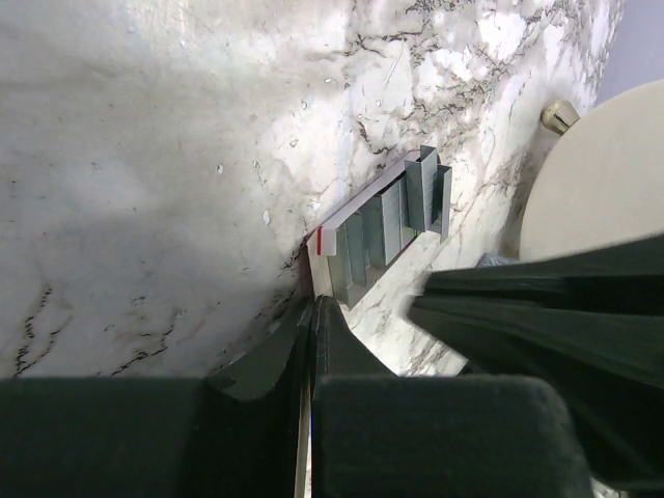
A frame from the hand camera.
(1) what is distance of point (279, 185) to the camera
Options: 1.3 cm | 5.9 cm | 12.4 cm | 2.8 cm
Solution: 12.4 cm
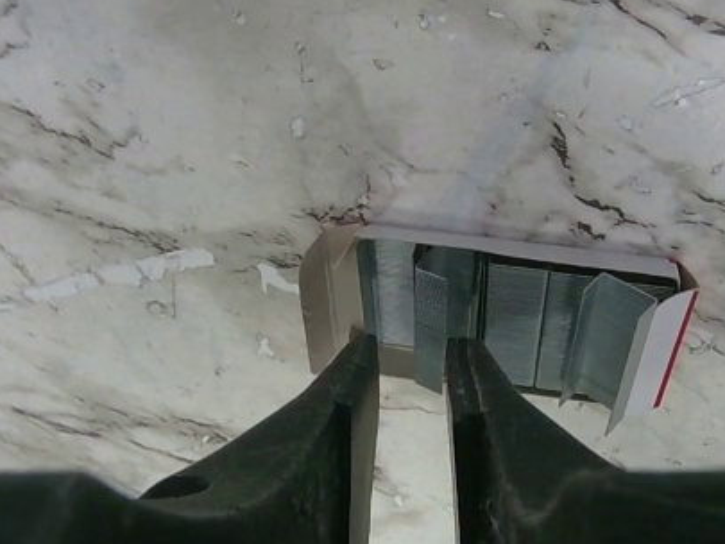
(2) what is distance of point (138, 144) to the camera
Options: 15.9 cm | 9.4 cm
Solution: 15.9 cm
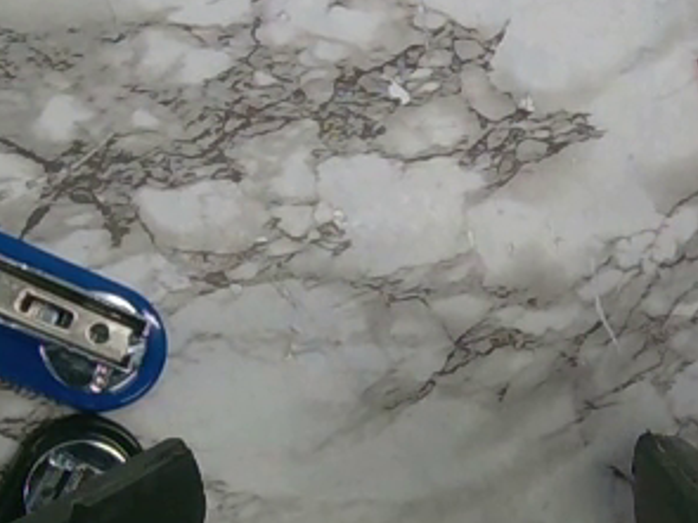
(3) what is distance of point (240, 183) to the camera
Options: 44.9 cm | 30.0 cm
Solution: 30.0 cm
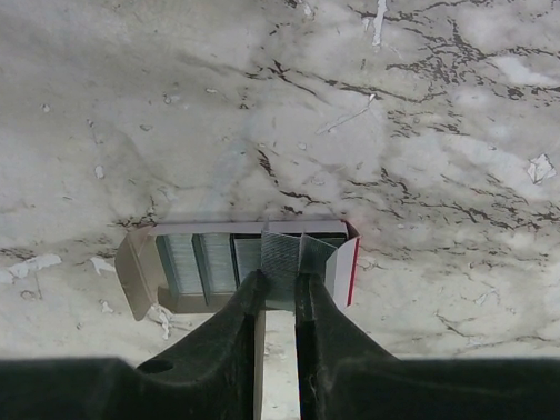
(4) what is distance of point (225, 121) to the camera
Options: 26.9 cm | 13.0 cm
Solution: 13.0 cm
